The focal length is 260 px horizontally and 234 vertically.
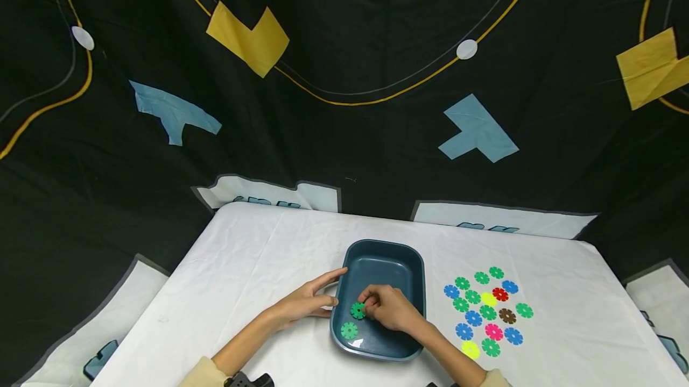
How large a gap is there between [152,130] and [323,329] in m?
0.507

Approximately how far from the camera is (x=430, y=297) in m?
0.560

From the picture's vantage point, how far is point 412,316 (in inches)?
16.79

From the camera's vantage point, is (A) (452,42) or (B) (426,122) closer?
(A) (452,42)

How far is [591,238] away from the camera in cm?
66.6

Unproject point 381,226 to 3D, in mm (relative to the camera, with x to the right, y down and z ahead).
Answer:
(79, 101, 699)

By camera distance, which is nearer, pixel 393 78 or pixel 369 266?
pixel 393 78

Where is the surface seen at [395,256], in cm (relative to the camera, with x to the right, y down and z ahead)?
(9.4, 15.4, 56.8)

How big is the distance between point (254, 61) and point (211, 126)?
6.78 inches

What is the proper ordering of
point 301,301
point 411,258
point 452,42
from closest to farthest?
1. point 452,42
2. point 301,301
3. point 411,258

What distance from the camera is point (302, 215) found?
2.330 feet

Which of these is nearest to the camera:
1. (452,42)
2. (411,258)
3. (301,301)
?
(452,42)

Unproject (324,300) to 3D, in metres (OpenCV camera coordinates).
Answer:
(-0.046, 0.205, 0.445)

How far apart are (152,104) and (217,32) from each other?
18.1 cm

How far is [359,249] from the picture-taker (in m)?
0.569

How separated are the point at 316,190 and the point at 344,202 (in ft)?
0.268

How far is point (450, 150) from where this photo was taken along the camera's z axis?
50.8cm

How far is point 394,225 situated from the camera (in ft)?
2.305

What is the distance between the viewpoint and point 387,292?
0.464m

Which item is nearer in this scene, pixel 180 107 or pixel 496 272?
pixel 180 107

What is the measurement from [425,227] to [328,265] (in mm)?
284

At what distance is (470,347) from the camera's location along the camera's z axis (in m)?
0.484

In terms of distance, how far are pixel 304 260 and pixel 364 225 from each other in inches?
7.42
